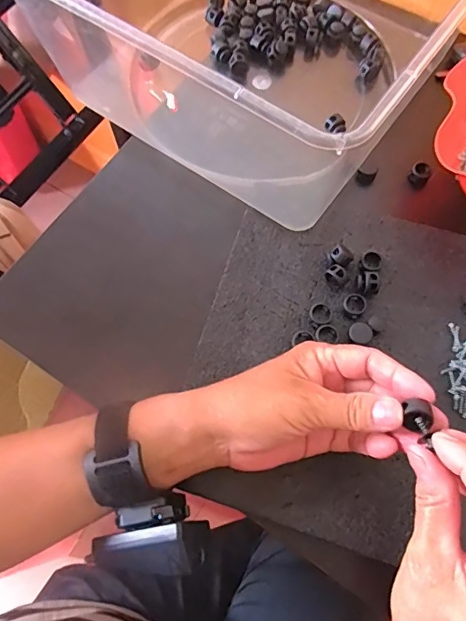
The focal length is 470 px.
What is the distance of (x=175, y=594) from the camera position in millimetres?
457

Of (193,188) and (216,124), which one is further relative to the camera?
(216,124)

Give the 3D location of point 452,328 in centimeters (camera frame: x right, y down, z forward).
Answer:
(16.3, 1.3, 35.3)

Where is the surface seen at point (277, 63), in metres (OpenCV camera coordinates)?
(0.045, -0.248, 0.476)

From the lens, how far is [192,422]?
0.917 feet

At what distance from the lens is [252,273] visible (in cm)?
37.1

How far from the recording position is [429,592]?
220 millimetres

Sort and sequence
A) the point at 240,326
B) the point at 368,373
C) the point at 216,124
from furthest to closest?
the point at 216,124, the point at 240,326, the point at 368,373

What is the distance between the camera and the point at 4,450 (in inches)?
11.16

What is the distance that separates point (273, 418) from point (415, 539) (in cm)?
9.2

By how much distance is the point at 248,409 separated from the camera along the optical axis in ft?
0.905

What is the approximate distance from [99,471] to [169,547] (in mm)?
59

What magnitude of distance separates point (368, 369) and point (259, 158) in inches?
9.20

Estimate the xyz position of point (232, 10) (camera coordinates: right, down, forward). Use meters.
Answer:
(0.000, -0.302, 0.478)

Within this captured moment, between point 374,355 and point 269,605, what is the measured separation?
0.893 ft

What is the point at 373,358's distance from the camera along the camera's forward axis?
283 millimetres

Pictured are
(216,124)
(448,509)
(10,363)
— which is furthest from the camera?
(10,363)

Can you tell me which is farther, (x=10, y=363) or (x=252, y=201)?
(x=10, y=363)

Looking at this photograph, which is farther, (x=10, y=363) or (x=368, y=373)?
(x=10, y=363)

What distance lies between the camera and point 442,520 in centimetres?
22.9

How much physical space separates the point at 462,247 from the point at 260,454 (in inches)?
9.09

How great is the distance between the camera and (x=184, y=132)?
0.436 metres

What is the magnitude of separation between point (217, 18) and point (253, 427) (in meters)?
0.416
